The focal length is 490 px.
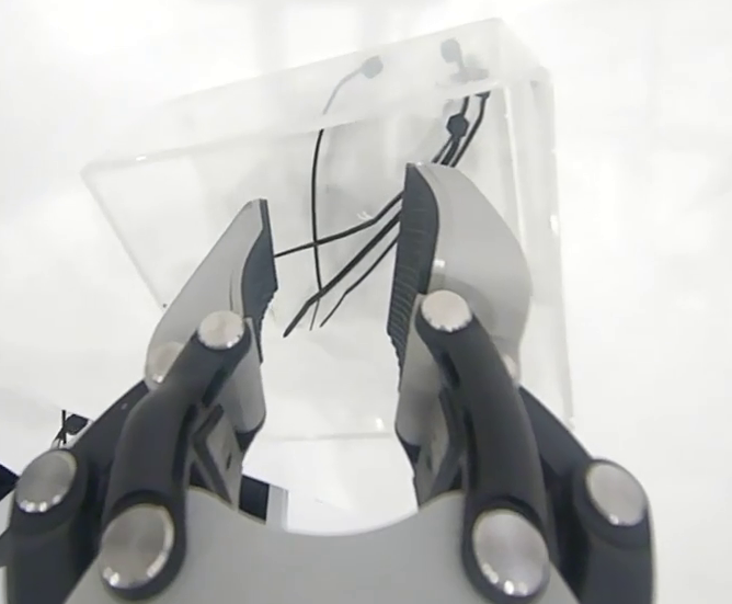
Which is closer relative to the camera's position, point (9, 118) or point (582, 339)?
point (9, 118)

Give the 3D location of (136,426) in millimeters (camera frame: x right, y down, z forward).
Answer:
(-35, 18, 75)

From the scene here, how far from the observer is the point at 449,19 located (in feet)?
0.343

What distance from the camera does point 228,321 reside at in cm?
8.8

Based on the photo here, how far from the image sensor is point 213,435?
80mm

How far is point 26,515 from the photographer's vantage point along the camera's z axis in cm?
7.1

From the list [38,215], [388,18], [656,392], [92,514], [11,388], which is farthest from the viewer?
[11,388]

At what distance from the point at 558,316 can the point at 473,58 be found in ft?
0.287

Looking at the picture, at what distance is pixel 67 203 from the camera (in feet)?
0.491

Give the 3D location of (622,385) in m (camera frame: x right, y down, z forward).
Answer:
(0.085, 0.025, 0.180)

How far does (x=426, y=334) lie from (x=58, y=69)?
122mm

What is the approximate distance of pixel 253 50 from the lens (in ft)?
0.369

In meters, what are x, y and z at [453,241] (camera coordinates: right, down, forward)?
(0.016, -0.013, 0.094)

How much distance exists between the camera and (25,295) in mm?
181

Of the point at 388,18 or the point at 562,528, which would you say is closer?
the point at 562,528

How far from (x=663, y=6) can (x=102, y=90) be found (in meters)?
0.141

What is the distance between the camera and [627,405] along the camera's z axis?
0.186 m

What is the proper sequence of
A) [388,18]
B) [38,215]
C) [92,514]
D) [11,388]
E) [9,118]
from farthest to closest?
[11,388] > [38,215] > [9,118] > [388,18] > [92,514]

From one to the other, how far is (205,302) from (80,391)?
16.3 cm

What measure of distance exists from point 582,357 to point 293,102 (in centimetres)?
12.5

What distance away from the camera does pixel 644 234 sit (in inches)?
5.52

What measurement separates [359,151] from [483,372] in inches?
2.86

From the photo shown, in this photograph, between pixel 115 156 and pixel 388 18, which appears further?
pixel 115 156
